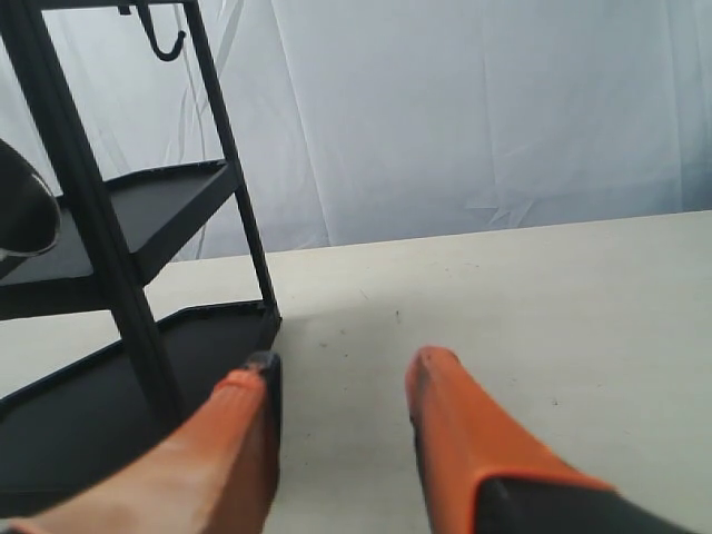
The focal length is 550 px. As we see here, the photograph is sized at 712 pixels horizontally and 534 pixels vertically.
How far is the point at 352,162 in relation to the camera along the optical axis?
2.628ft

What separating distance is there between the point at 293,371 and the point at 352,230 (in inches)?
14.68

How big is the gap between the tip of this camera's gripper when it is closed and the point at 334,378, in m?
0.369

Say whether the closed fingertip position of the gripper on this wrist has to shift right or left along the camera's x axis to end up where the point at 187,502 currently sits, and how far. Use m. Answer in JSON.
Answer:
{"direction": "left", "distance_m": 0.019}

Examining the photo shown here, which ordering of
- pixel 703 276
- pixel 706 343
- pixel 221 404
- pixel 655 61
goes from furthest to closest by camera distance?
pixel 655 61 > pixel 703 276 > pixel 706 343 > pixel 221 404

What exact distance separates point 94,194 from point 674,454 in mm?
375

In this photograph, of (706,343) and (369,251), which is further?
(369,251)

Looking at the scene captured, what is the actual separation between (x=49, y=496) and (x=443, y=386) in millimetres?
398

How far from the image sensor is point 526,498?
0.066 metres

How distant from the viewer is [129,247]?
32.9 centimetres

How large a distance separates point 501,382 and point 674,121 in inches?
18.94

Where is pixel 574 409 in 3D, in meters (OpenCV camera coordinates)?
(0.157, 0.120, 0.395)

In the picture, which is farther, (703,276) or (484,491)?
(703,276)

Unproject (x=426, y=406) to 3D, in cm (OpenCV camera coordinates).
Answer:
(1.4, 3.1, 10.5)

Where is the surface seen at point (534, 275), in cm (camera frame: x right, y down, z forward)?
(19.1, 3.5, 58.2)

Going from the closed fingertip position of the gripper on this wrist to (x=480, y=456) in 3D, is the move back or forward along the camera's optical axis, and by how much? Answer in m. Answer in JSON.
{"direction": "back", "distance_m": 0.044}

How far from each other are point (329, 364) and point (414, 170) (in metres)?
0.377

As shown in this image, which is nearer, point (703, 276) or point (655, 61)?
point (703, 276)

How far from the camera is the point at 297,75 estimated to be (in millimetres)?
762

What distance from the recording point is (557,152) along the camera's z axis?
747 millimetres

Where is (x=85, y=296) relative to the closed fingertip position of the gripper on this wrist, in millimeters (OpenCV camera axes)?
(-151, -2, 190)

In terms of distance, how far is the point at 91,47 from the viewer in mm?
815

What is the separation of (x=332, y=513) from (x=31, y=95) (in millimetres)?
291

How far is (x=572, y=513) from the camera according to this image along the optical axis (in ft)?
0.207

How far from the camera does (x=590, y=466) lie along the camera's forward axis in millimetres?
349

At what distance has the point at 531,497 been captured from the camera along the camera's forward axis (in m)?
0.066

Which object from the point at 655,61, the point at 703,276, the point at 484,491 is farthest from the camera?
the point at 655,61
